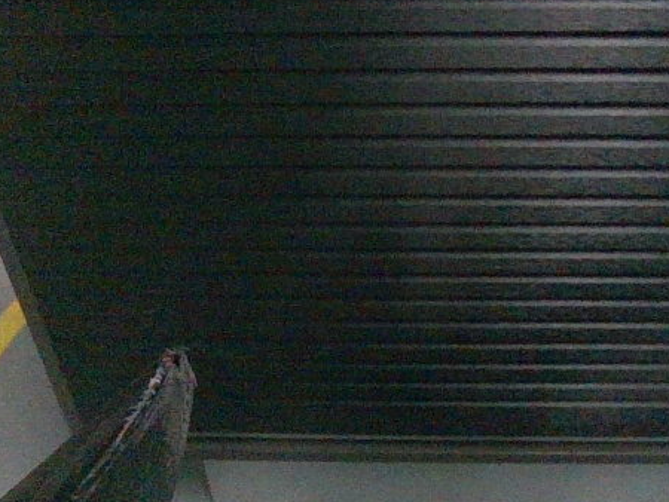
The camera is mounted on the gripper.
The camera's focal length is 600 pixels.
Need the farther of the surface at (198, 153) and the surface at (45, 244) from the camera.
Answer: the surface at (45, 244)
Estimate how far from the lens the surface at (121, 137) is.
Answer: approx. 40.0 cm
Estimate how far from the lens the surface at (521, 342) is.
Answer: approx. 48.9 cm
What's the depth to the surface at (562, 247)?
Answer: approx. 42.0 cm
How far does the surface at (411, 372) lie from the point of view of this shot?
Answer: approx. 50.9 cm
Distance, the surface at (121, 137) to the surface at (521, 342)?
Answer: approx. 34.1 cm
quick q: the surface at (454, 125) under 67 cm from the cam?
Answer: yes
